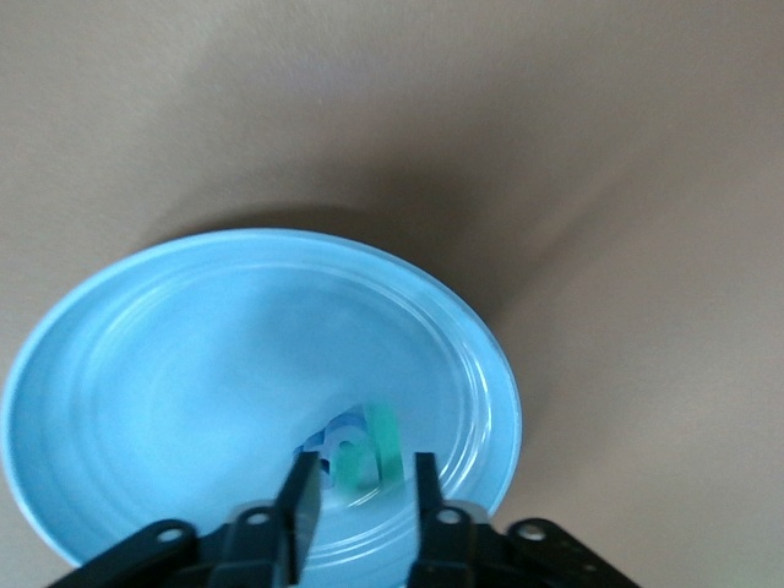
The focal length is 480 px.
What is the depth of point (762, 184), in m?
0.192
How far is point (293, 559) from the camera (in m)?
0.123
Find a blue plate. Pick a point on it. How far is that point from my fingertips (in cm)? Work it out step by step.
Where the fingertips would meet: at (366, 478), depth ≈ 16.4 cm
Blue plate: at (167, 391), depth ≈ 18.9 cm
Ahead = object depth − fingertip depth = 18.9 − 16.4 = 2.5 cm
Right of the fingertips ≈ -8.1 cm
Down from the fingertips ≈ -2.5 cm
Distance = √(ahead² + right² + down²) = √(2.5² + (-8.1)² + (-2.5)²) = 8.8 cm
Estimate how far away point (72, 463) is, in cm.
18.8
